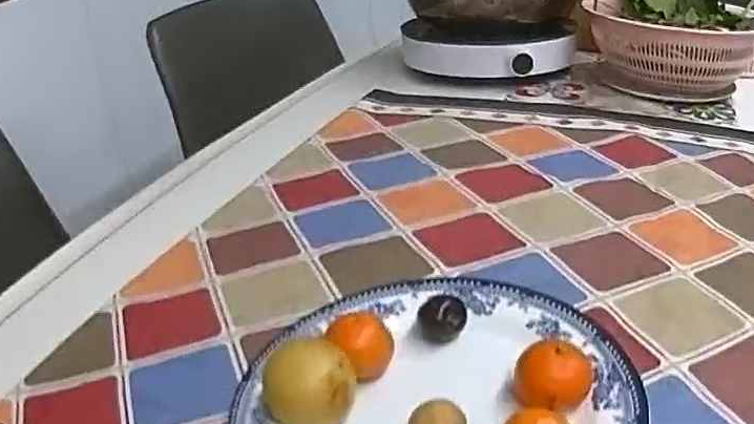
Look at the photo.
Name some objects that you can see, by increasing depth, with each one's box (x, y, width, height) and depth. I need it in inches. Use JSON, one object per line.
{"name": "orange tangerine", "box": [512, 339, 81, 71], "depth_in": 12.5}
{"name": "orange tangerine", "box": [326, 310, 69, 72], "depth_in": 14.0}
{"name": "dark purple fruit", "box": [417, 294, 50, 50], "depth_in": 14.9}
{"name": "white induction cooker", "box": [401, 18, 176, 62], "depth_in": 29.9}

